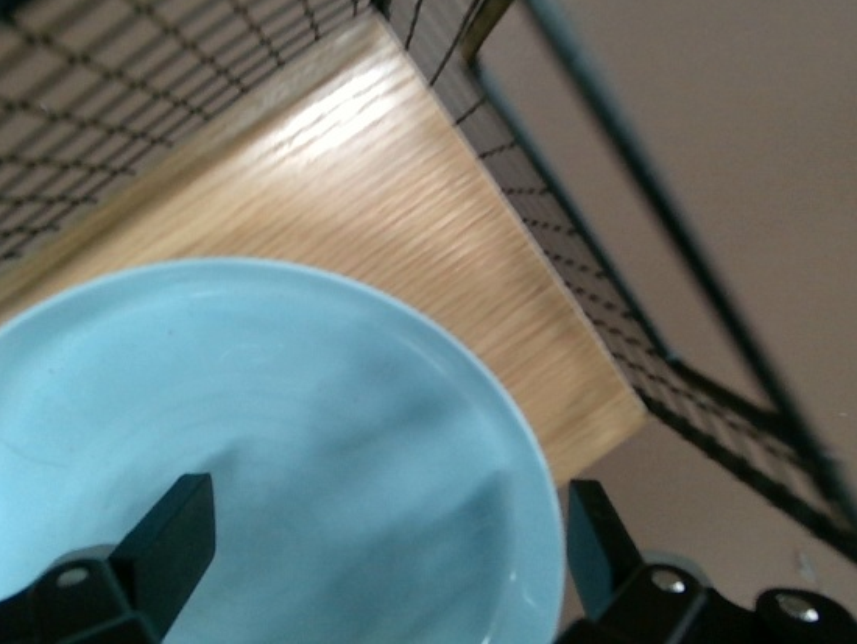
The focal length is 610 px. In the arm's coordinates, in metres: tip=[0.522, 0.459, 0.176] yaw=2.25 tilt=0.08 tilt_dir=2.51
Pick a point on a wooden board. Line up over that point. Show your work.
Wooden board: at (337, 169)
Where the gripper would land: (396, 480)
Error right in the picture ≈ -0.014 m
Error up in the picture ≈ 0.089 m
Picture right, in the arm's axes = (cos(yaw), sin(yaw)) = (cos(2.25), sin(2.25)) = (-0.628, 0.778)
Picture up, in the arm's axes = (-sin(yaw), cos(yaw)) = (-0.778, -0.628)
Move = error right × picture right + error up × picture up = -0.014 × (-0.628, 0.778) + 0.089 × (-0.778, -0.628) = (-0.060, -0.067) m
New position = tip + move = (0.522, 0.459) + (-0.060, -0.067) = (0.462, 0.392) m
Distance to move = √((-0.060)² + (-0.067)²) = 0.090 m
Lined up before the move (within 0.02 m)? 0.090 ≥ 0.02, so no
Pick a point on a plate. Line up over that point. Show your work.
Plate: at (387, 507)
Where the gripper would land: (396, 480)
Error right in the picture ≈ -0.003 m
Error up in the picture ≈ -0.008 m
Picture right, in the arm's axes = (cos(yaw), sin(yaw)) = (cos(2.25), sin(2.25)) = (-0.628, 0.778)
Picture up, in the arm's axes = (-sin(yaw), cos(yaw)) = (-0.778, -0.628)
Move = error right × picture right + error up × picture up = -0.003 × (-0.628, 0.778) + (-0.008) × (-0.778, -0.628) = (0.008, 0.003) m
New position = tip + move = (0.522, 0.459) + (0.008, 0.003) = (0.530, 0.462) m
Distance to move = √(0.008² + 0.003²) = 0.009 m
Lined up before the move (within 0.02 m)? 0.009 < 0.02, so yes
